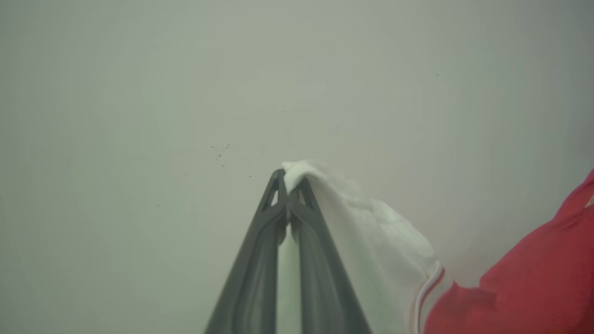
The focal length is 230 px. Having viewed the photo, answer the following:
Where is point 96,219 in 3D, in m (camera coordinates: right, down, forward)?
(-0.257, 0.077, 0.281)

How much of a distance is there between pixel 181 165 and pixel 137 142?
0.232ft

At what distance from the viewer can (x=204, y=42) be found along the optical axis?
349 millimetres

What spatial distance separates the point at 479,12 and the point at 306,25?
0.332 m

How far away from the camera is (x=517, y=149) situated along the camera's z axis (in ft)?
1.300

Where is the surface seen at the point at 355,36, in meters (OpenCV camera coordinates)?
(0.100, -0.210, 0.379)

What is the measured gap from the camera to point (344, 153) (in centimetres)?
33.6

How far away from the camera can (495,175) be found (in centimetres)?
38.1

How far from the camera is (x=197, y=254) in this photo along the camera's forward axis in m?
0.286

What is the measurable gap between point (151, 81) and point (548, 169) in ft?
2.244

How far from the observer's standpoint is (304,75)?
14.03 inches

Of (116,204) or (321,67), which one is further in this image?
(321,67)

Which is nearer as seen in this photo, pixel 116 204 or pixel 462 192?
pixel 116 204

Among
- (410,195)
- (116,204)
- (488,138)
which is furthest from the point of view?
(488,138)

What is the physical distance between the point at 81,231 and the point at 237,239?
19.9cm

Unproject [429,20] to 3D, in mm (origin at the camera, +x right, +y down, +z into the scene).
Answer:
(239, -253, 397)

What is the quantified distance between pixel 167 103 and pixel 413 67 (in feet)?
1.314

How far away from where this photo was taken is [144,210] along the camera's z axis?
0.290m

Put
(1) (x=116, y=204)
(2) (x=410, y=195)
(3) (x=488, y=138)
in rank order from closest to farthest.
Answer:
(1) (x=116, y=204) → (2) (x=410, y=195) → (3) (x=488, y=138)

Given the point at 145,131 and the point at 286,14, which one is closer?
the point at 145,131

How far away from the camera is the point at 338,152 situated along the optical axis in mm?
336

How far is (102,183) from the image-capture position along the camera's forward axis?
0.291 meters

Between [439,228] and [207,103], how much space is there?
38.8 cm
